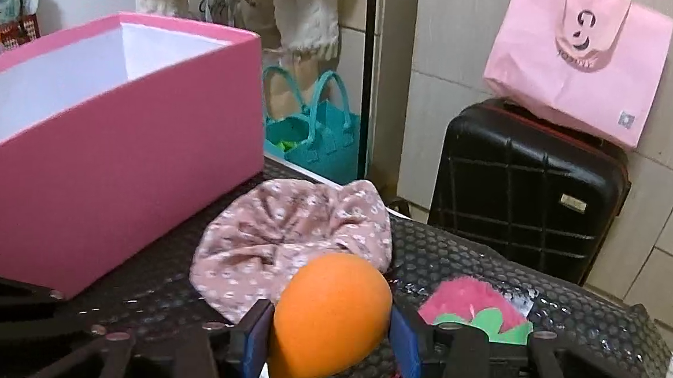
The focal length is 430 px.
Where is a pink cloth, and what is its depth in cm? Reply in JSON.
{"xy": [273, 230], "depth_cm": 22.6}
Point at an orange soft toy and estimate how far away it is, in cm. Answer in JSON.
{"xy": [334, 308], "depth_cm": 12.4}
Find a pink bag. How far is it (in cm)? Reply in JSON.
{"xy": [581, 55], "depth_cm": 62.7}
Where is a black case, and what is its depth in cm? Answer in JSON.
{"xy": [524, 185], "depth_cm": 70.9}
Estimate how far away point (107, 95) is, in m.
0.20
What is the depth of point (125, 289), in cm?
23.6
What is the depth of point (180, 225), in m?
0.29
